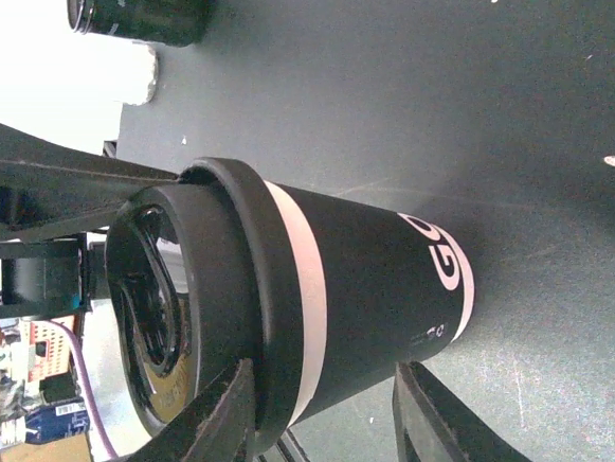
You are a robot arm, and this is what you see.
**Hey, which is nearer the camera, point 604,167 or point 486,380?**
Point 604,167 is closest.

**What distance separates point 207,290 from the camera?**
Somewhere near 9.1 cm.

**Compare the depth of point 448,42 and point 364,387; which is closer to the camera?**
It looks like point 364,387 is nearer.

**How far is point 466,52 from me, looking through this camera?**
Point 466,52 sits about 17.4 cm away.

**What is the Euclidean distance between point 604,167 and point 466,52?**
Around 7.5 cm, point to point.

**Tell me the distance from the camera to point 78,300.**
Looks like 41.0 cm.

